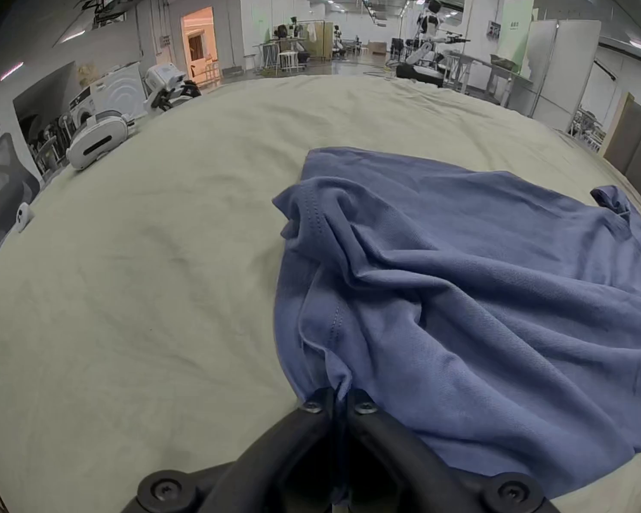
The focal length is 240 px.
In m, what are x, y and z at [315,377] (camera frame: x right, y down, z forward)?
(-0.003, 0.051, 0.096)

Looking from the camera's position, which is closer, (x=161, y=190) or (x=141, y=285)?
(x=141, y=285)

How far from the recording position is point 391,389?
0.089 m

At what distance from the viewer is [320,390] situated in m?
0.090

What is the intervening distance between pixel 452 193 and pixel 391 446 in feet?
0.617

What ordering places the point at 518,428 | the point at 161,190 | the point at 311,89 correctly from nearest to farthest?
the point at 518,428 → the point at 161,190 → the point at 311,89

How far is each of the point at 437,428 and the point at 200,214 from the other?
0.201m

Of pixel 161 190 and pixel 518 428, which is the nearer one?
pixel 518 428

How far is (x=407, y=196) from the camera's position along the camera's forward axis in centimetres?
17.6

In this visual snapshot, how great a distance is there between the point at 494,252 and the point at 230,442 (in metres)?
0.185

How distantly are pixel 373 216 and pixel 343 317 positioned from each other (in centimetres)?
5.8

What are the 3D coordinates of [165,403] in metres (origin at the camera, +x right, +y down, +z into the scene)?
(-0.076, 0.066, 0.086)

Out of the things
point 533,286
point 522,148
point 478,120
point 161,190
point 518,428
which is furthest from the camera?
point 478,120

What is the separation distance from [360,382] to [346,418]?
0.022 metres

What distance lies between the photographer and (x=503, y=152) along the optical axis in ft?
0.880

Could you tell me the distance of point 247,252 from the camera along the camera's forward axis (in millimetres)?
145

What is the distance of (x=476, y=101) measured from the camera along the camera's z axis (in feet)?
1.783

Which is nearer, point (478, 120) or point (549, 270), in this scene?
point (549, 270)

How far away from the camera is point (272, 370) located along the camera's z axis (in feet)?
0.321

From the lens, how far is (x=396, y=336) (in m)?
0.098

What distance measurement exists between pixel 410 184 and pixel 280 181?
0.106m

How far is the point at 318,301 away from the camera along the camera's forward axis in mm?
114

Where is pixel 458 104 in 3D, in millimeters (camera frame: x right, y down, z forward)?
(316, -378, 454)
